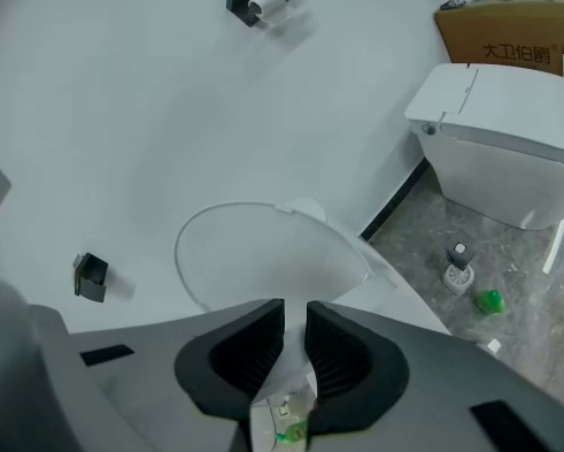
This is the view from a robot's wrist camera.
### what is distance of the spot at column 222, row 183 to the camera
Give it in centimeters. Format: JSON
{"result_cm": 52.9}

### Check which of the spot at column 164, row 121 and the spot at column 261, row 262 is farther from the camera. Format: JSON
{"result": "spot at column 164, row 121"}

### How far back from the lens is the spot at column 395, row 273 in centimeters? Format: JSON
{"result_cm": 38.5}

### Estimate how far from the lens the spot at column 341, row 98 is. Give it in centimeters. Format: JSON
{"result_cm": 48.0}

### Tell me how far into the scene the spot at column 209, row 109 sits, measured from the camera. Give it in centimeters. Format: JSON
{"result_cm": 41.0}

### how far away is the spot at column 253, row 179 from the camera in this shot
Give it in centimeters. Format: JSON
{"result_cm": 55.1}

